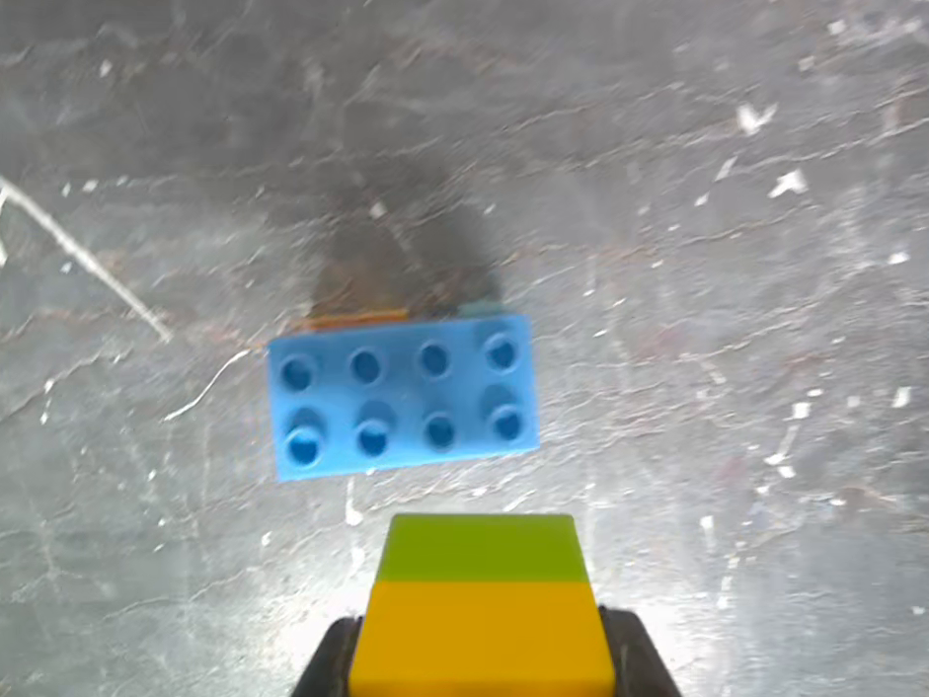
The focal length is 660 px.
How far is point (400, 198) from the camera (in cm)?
21.4
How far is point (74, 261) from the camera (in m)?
0.207
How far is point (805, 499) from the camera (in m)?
0.228
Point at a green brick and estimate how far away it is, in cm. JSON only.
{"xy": [435, 546], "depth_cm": 10.0}
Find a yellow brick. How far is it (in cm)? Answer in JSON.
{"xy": [481, 686], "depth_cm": 7.5}
